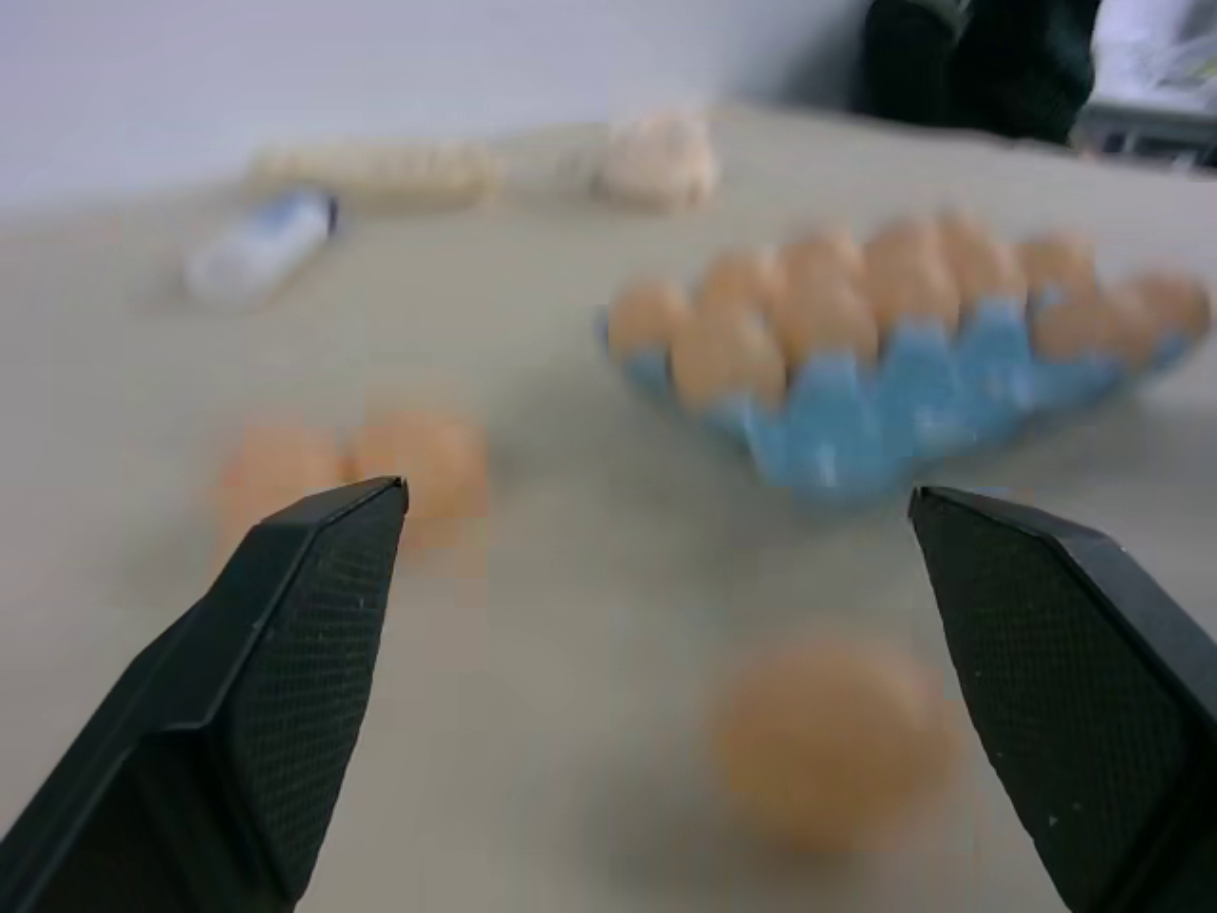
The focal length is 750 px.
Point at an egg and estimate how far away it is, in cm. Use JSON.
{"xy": [725, 356], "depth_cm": 25.4}
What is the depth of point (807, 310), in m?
0.27
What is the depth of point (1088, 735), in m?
0.07
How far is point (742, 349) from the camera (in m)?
0.25
